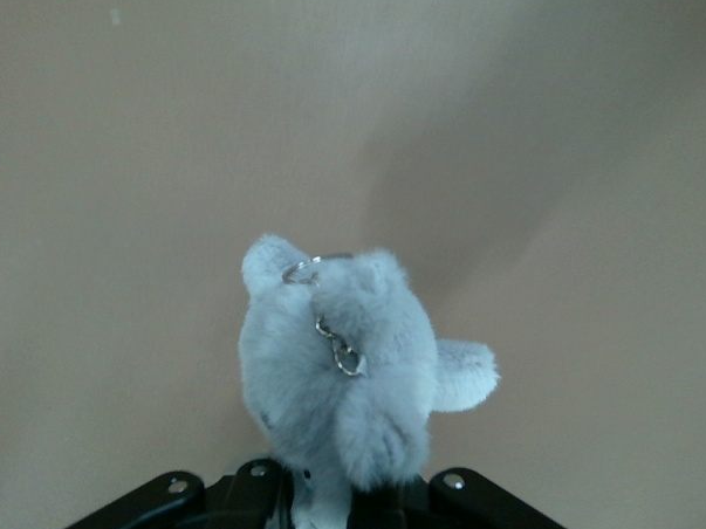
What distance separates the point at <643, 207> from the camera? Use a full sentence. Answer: The camera's distance to the point at <643, 207> comes out to 26.5 centimeters.
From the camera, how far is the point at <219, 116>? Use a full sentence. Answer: The point at <219, 116> lies at roughly 25.6 centimeters from the camera.
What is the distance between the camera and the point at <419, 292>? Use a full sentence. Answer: The estimated depth of the point at <419, 292> from the camera is 27.8 centimeters.
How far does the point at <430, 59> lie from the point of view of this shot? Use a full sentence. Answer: From the look of it, the point at <430, 59> is 24.8 centimeters from the camera.
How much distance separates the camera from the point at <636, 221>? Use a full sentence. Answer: From the lens, the point at <636, 221> is about 26.7 centimeters away.
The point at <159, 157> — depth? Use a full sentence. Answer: Looking through the camera, the point at <159, 157> is about 26.1 centimeters away.
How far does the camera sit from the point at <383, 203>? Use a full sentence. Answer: In this image, the depth of the point at <383, 203> is roughly 26.6 centimeters.
